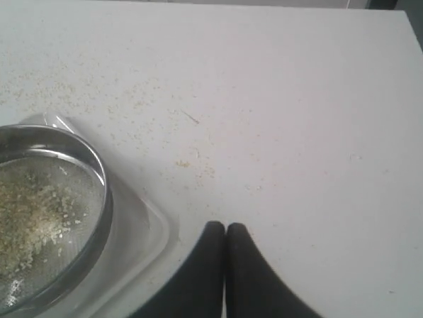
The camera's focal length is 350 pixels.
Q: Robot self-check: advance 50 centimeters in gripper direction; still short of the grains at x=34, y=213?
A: Nope
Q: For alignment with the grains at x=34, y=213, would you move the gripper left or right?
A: Easy: left.
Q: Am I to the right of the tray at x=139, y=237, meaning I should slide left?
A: Yep
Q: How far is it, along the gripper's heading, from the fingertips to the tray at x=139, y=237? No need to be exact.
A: About 20 centimeters along the axis.
